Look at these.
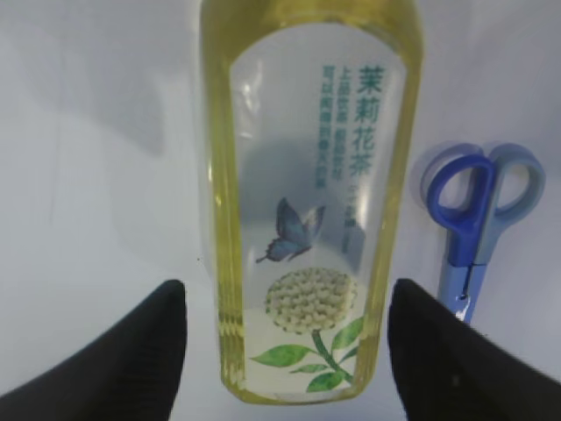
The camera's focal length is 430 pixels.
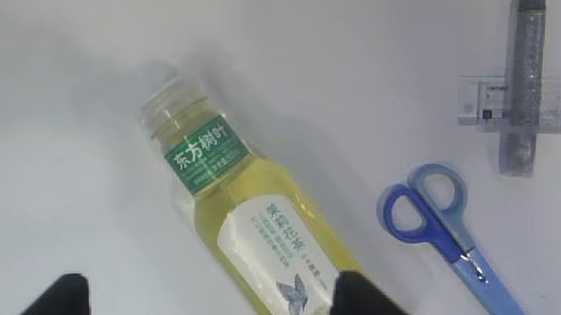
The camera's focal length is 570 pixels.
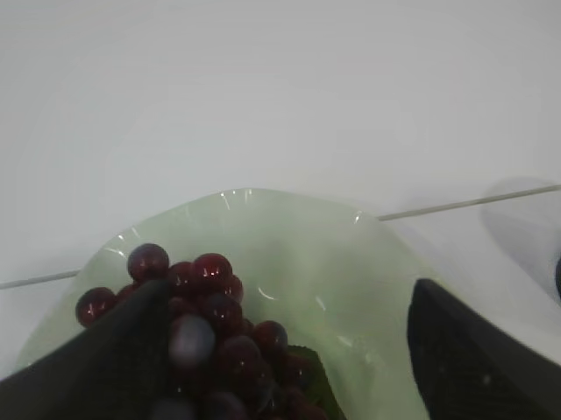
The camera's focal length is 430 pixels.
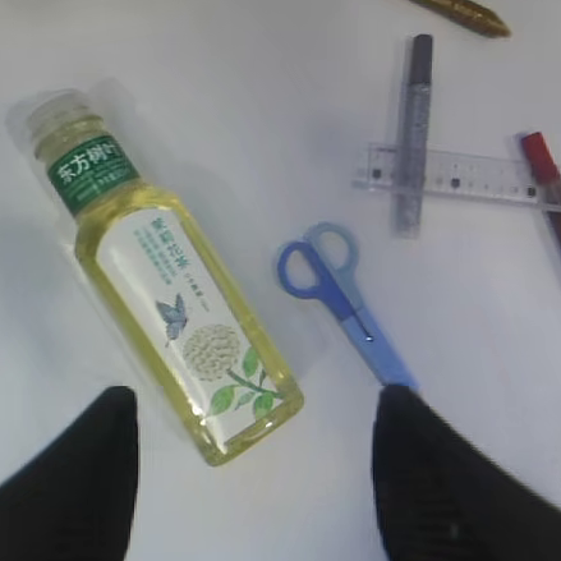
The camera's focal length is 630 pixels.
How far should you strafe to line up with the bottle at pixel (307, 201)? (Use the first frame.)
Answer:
Right by 0.5 cm.
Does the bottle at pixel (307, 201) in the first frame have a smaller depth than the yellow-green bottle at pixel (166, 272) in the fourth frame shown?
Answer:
Yes.
